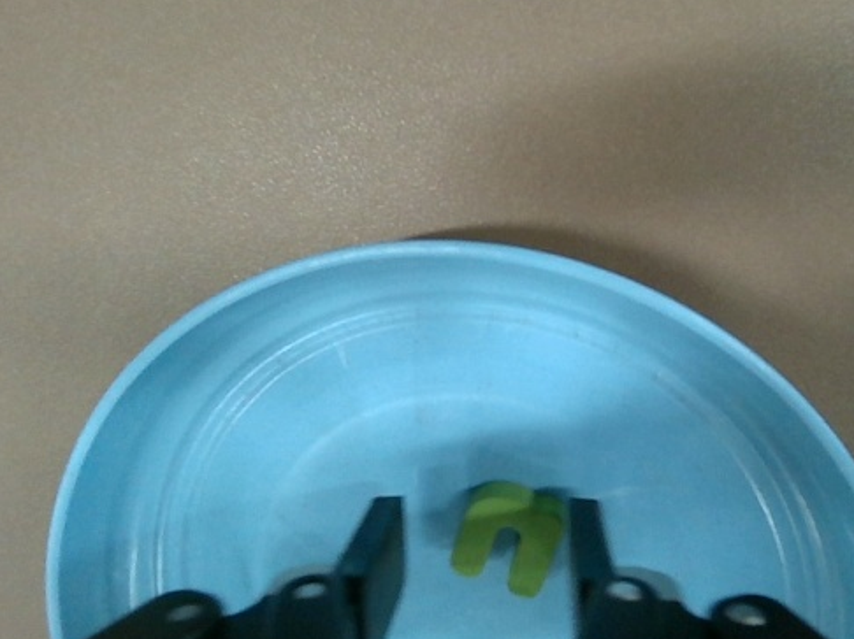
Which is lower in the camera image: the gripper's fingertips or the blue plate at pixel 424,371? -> The gripper's fingertips.
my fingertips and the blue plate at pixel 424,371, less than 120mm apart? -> Yes.
